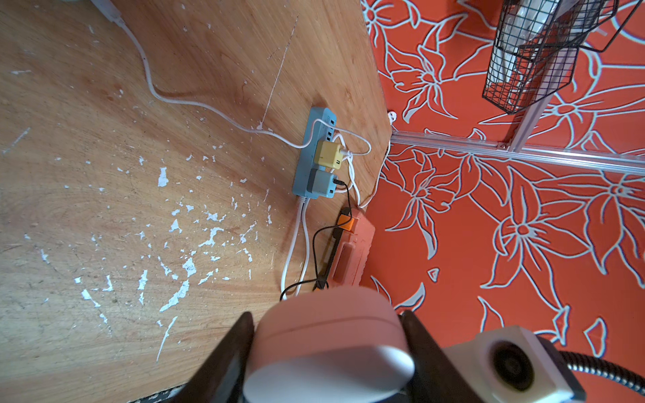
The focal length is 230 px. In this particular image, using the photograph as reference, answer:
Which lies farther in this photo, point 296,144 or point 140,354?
point 296,144

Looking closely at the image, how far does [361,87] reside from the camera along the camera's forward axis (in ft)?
1.89

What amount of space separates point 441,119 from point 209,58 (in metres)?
0.74

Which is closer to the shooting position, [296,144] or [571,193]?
[296,144]

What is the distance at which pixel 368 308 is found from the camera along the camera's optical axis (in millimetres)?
75

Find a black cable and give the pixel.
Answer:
(314, 252)

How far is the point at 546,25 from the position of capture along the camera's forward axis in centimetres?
29.6

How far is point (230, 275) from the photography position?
0.34m

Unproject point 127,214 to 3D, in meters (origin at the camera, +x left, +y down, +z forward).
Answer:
(0.191, 0.018, 0.217)

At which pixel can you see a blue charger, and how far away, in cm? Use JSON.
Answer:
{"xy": [320, 182], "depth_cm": 39.4}

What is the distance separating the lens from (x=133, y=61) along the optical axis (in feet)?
0.65

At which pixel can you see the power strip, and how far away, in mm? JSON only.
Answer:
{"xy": [299, 175], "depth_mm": 416}

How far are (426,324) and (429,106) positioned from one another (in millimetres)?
646

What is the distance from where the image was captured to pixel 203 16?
237 mm

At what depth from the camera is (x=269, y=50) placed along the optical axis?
0.32m

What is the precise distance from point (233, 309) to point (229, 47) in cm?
34.9

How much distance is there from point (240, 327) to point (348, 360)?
41 millimetres

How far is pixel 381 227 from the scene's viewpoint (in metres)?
0.85

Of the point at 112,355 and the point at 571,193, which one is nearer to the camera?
the point at 112,355

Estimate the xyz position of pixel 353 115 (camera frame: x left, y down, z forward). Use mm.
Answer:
(-69, -187, 571)
